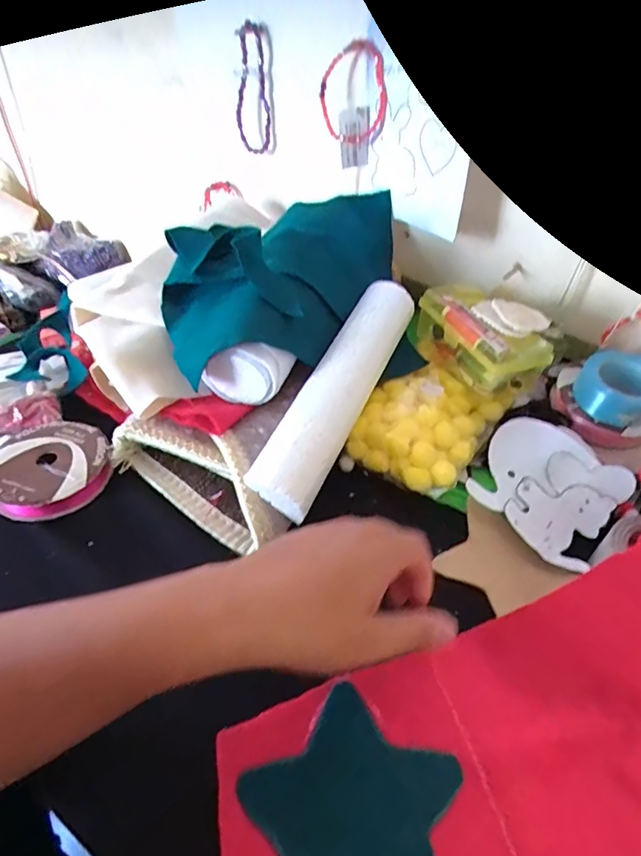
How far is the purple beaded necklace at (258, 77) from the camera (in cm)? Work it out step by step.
Edge pixels: (254, 21), (255, 154)
Physical size ~ 15.4 cm
Size in the image = sqrt((255 - 254)**2 + (154 - 21)**2) = 133 px
Focal length ~ 500 px
Distance = focal length * physical size / size in the image = 500 * 15.4 / 133 = 57.9 cm
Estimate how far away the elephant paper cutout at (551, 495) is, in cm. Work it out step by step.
Edge pixels: (487, 447), (627, 543)
Physical size ~ 13.8 cm
Size in the image = sqrt((627 - 487)**2 + (543 - 447)**2) = 170 px
Distance = focal length * physical size / size in the image = 500 * 13.8 / 170 = 40.6 cm
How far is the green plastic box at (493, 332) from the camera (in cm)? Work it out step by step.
Edge pixels: (418, 321), (553, 361)
Physical size ~ 13.4 cm
Size in the image = sqrt((553 - 418)**2 + (361 - 321)**2) = 141 px
Distance = focal length * physical size / size in the image = 500 * 13.4 / 141 = 47.5 cm
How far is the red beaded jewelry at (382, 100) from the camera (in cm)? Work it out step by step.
Edge pixels: (354, 39), (365, 142)
Physical size ~ 10.6 cm
Size in the image = sqrt((365 - 354)**2 + (142 - 39)**2) = 104 px
Distance = focal length * physical size / size in the image = 500 * 10.6 / 104 = 51.0 cm
